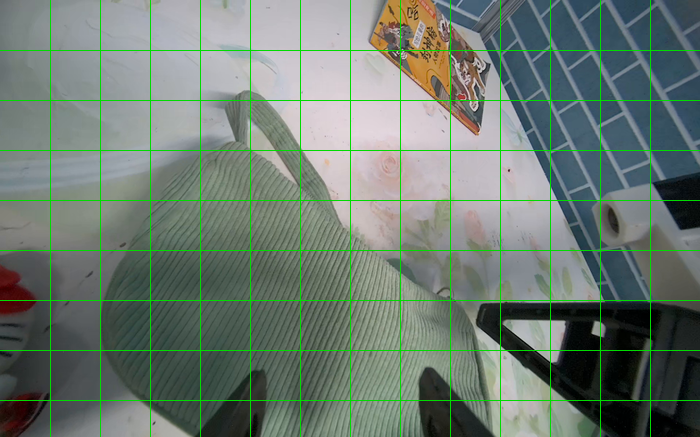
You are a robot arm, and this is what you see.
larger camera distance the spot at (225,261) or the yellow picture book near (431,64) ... the yellow picture book near (431,64)
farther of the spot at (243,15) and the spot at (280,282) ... the spot at (243,15)
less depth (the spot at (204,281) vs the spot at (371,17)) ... the spot at (204,281)
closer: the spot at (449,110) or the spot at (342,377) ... the spot at (342,377)
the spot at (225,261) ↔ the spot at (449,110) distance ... 16 inches
